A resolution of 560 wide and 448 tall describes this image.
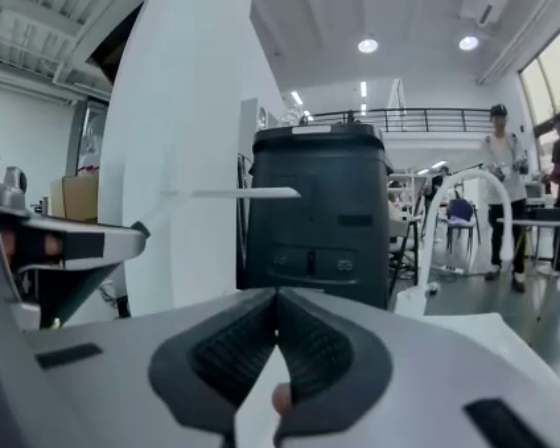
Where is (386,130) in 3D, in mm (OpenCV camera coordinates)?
(3004, -2529, 4767)

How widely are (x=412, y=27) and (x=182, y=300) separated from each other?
614.5cm

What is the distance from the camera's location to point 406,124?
4.571m

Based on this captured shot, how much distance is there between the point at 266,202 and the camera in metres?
0.734

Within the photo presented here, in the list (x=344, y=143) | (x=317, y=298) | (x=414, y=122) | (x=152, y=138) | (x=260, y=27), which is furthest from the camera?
(x=414, y=122)

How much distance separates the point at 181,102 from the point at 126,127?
0.843 meters

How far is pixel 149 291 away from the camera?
1.413 feet

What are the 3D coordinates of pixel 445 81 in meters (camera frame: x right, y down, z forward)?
(4.920, -3.925, 3.854)

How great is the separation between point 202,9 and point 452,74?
7.023m

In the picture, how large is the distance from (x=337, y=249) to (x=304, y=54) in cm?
590.2

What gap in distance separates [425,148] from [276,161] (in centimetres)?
566.9

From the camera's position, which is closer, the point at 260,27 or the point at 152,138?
the point at 152,138

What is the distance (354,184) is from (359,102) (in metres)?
5.899

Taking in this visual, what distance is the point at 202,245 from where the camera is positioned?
476mm

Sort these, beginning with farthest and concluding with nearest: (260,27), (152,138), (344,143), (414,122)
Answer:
(414,122), (260,27), (344,143), (152,138)

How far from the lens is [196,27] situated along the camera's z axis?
0.327 m

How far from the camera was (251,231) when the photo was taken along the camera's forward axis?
0.775m

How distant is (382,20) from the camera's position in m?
2.807

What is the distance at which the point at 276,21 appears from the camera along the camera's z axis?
10.833ft

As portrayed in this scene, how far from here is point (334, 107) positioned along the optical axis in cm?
525.1

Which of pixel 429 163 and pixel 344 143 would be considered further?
pixel 429 163

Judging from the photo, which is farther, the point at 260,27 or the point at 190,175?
the point at 260,27

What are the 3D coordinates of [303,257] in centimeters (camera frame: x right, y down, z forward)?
(8.1, 11.7, 70.6)
